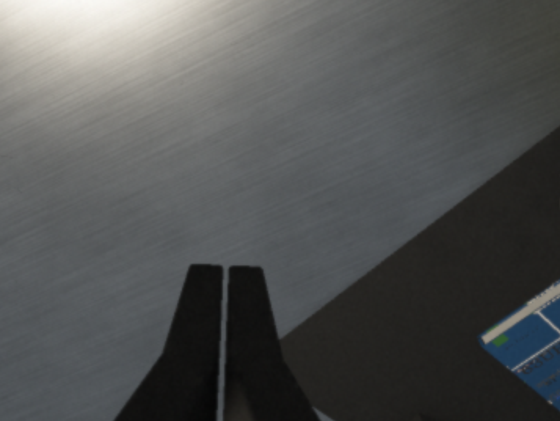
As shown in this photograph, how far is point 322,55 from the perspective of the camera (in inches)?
13.91

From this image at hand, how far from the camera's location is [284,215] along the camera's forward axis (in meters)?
0.41

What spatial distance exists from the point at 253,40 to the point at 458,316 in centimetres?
23.8

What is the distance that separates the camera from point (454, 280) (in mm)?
451

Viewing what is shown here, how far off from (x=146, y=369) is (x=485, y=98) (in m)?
0.27

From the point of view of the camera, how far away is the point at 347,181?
0.40m

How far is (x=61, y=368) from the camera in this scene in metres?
0.45

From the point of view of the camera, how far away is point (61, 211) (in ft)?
1.25

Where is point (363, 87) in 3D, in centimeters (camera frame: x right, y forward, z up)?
(4.3, 36.7, 6.4)

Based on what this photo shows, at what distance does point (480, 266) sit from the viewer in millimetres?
447

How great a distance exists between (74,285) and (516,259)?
0.27 m

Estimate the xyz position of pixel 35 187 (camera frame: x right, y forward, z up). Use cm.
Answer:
(-13.4, 37.1, 1.2)

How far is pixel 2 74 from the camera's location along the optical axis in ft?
1.09

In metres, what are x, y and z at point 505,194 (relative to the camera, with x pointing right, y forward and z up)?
(0.131, 0.418, 0.010)

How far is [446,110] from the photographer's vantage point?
1.253ft
